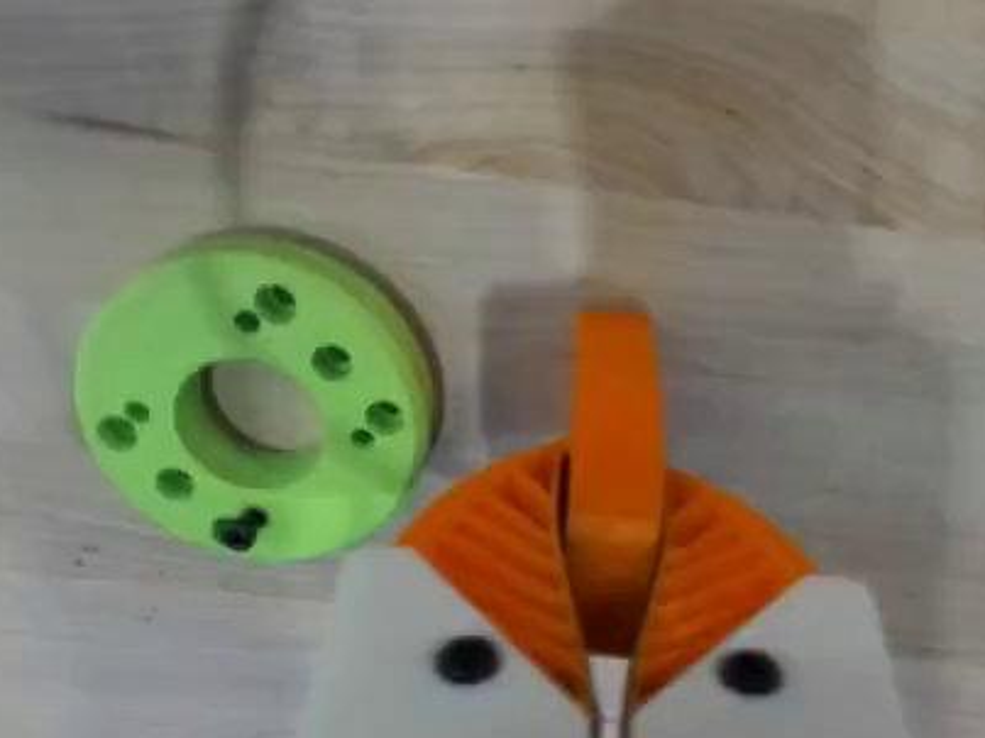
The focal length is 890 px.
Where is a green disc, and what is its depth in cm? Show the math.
Pixel: (245, 296)
Endpoints: (140, 277), (382, 519)
Apparent size = √((382 − 140)² + (519 − 277)²) = 342 px
Actual size ≈ 8.4 cm
Depth = focal length × actual size / apparent size = 890 × 8.4 / 342 = 21.9 cm
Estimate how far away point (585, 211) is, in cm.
22.5
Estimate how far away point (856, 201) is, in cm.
22.4
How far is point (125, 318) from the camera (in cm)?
21.6
